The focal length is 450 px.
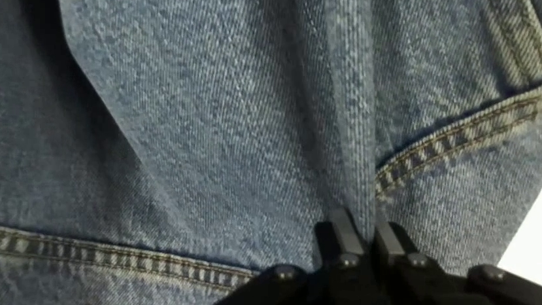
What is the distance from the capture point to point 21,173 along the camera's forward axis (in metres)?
0.176

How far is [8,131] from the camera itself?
172mm

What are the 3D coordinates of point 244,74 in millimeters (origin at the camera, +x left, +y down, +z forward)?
(8, -24, 141)

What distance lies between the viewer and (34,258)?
181mm

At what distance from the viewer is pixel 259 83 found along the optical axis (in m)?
0.141

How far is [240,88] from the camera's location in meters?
0.142

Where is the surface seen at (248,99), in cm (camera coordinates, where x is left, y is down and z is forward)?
(0.7, -1.7, 14.4)

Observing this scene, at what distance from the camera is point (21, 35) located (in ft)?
0.575

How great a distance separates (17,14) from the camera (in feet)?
0.569

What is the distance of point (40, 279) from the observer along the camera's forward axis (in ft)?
0.600

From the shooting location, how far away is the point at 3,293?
0.173 metres
